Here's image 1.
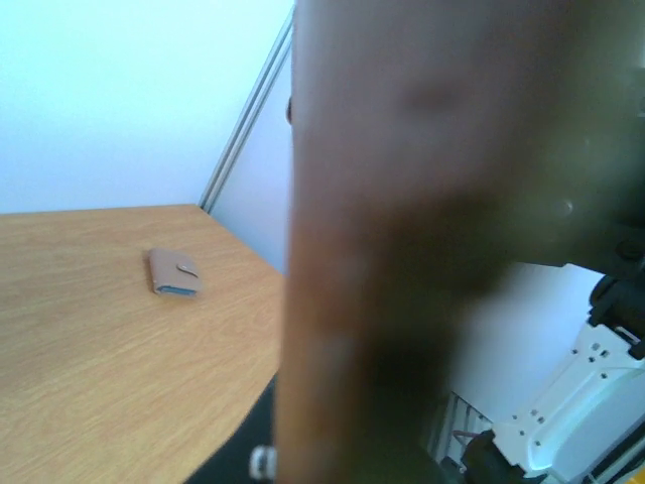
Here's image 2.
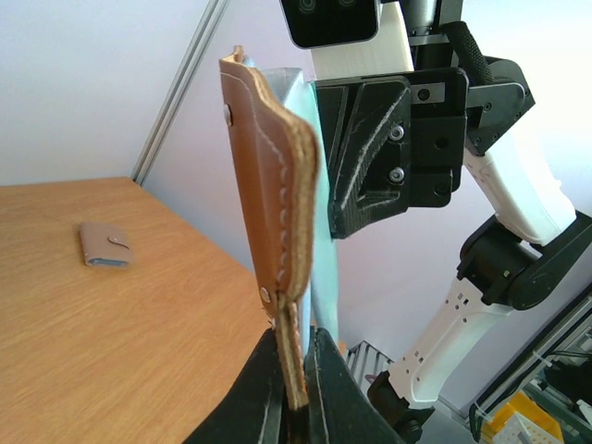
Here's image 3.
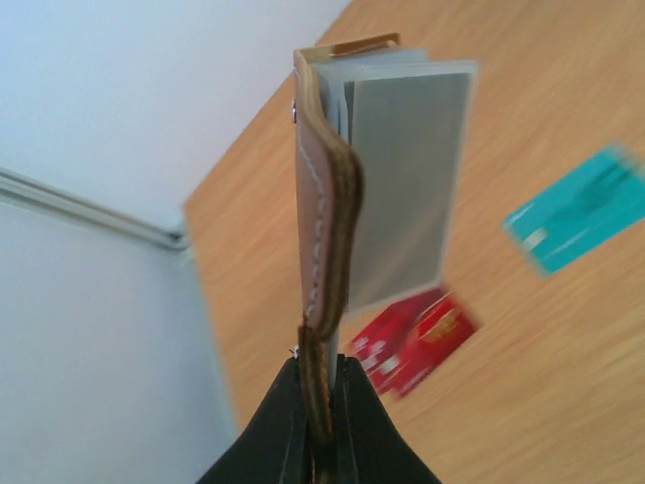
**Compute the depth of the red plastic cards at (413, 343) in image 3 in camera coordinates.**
0.308 meters

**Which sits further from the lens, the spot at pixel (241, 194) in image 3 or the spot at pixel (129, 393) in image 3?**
The spot at pixel (241, 194) in image 3

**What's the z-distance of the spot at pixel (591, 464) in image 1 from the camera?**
0.736 meters

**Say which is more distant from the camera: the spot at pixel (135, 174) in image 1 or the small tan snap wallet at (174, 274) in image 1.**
The spot at pixel (135, 174) in image 1

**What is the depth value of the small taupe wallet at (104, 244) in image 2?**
0.647 meters

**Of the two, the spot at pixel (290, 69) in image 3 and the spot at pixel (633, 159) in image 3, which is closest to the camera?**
The spot at pixel (633, 159) in image 3

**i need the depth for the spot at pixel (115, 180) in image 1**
0.740 meters

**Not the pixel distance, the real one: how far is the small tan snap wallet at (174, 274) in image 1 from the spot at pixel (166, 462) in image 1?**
0.316 meters

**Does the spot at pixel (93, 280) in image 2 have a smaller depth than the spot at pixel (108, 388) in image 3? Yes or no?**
No

